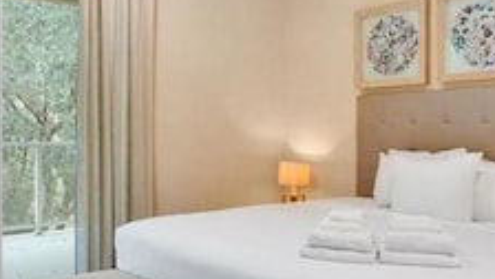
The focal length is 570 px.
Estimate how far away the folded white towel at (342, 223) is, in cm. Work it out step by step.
Edges: (321, 221), (365, 226)
True span: about 19.1 cm
Span in the image = sqrt((365 - 321)^2 + (226 - 221)^2) = 44 px
Distance from the camera = focal length * true span / span in the image = 570 * 19.1 / 44 = 247.4 cm
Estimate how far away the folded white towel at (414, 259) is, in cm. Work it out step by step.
Edges: (377, 257), (460, 262)
True span: about 31.3 cm
Span in the image = sqrt((460 - 377)^2 + (262 - 257)^2) = 83 px
Distance from the camera = focal length * true span / span in the image = 570 * 31.3 / 83 = 215.0 cm
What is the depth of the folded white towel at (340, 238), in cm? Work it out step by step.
Edges: (308, 237), (374, 242)
True span: about 26.4 cm
Span in the image = sqrt((374 - 308)^2 + (242 - 237)^2) = 66 px
Distance from the camera = focal length * true span / span in the image = 570 * 26.4 / 66 = 228.0 cm
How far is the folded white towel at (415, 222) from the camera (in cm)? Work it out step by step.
Edges: (388, 220), (444, 226)
True span: about 24.3 cm
Span in the image = sqrt((444 - 388)^2 + (226 - 220)^2) = 56 px
Distance from the camera = focal length * true span / span in the image = 570 * 24.3 / 56 = 247.3 cm
